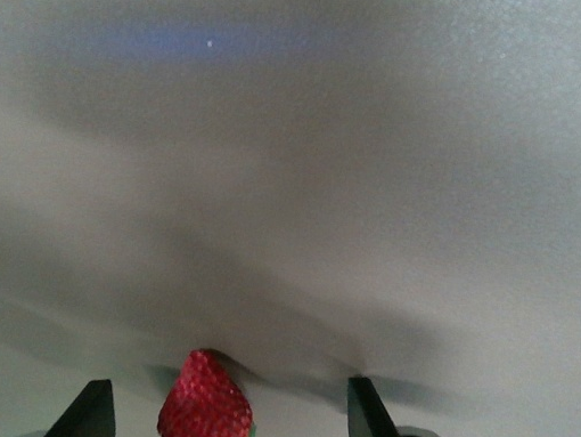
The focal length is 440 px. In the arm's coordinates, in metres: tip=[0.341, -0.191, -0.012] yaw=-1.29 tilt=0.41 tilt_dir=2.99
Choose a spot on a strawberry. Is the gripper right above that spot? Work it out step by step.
Strawberry: pixel (205, 427)
Going straight down, the gripper lands at: (231, 390)
Gap right in the image ~ -0.003 m
Gap up in the image ~ 0.006 m, ignoring height (the point only appears below the landing spot because of the viewpoint)
Image right, in the arm's axes = (cos(yaw), sin(yaw)) = (cos(-1.29), sin(-1.29)) = (0.277, -0.961)
Image up, in the arm's axes = (-sin(yaw), cos(yaw)) = (0.961, 0.277)
Move = gap right * image right + gap up * image up = -0.003 * (0.277, -0.961) + 0.006 * (0.961, 0.277) = (0.005, 0.005) m
New position = tip + move = (0.341, -0.191) + (0.005, 0.005) = (0.346, -0.186) m
Distance to move = sqrt(0.005**2 + 0.005**2) = 0.007 m
Lined up (within 0.02 m)? 0.007 < 0.02, so yes
